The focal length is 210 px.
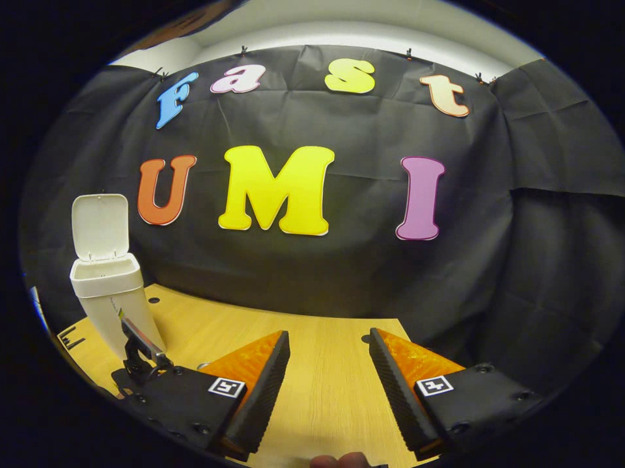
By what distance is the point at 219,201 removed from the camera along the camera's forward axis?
0.66 m

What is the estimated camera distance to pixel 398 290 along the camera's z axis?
690 millimetres

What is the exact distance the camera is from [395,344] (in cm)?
11.0

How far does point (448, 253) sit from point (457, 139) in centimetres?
49.9

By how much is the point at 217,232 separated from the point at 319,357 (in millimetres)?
566

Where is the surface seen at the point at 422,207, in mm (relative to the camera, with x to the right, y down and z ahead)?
(356, -103, 606)

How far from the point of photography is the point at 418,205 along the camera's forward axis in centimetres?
60.7

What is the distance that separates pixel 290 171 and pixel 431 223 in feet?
1.64

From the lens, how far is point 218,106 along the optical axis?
61.1 centimetres

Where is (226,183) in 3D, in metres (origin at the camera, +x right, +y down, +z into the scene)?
(-0.296, -0.194, 0.651)

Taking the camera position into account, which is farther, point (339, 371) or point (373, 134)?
point (373, 134)

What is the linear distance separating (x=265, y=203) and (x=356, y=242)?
1.051 ft

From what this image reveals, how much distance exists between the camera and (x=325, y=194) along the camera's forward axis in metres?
0.64

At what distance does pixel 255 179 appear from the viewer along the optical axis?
64.4 centimetres

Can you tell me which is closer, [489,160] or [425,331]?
[489,160]

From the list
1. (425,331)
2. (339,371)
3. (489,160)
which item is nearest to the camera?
(339,371)

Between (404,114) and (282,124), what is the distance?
0.44 m

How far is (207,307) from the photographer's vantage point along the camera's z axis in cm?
72.4

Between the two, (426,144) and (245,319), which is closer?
(426,144)

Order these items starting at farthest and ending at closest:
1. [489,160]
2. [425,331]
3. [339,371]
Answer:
[425,331]
[489,160]
[339,371]

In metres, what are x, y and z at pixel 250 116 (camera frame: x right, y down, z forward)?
(-0.237, -0.486, 0.624)

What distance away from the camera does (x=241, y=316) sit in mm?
707

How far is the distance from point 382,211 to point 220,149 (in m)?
0.61
